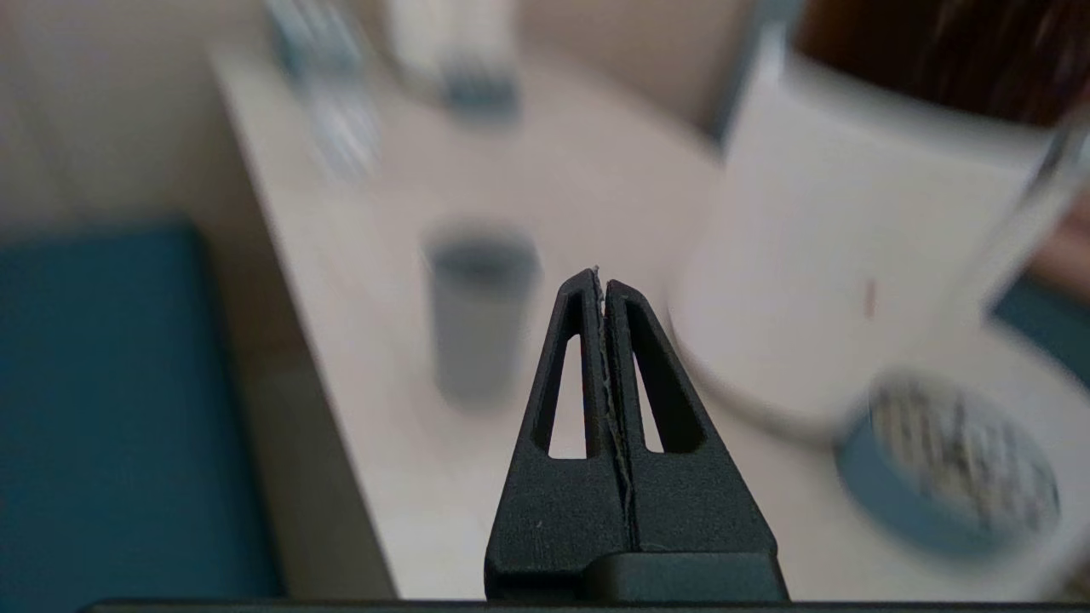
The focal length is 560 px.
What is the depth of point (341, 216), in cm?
59.8
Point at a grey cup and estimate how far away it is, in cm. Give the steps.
Pixel: (482, 262)
Edge pixels: (481, 231), (491, 400)
Size in the image = sqrt((491 - 481)^2 + (400 - 231)^2) = 169 px
Physical size ≈ 12.5 cm
Distance from the camera = focal length * physical size / size in the image = 560 * 12.5 / 169 = 41.4 cm
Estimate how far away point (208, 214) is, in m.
1.169
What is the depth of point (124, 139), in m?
1.006
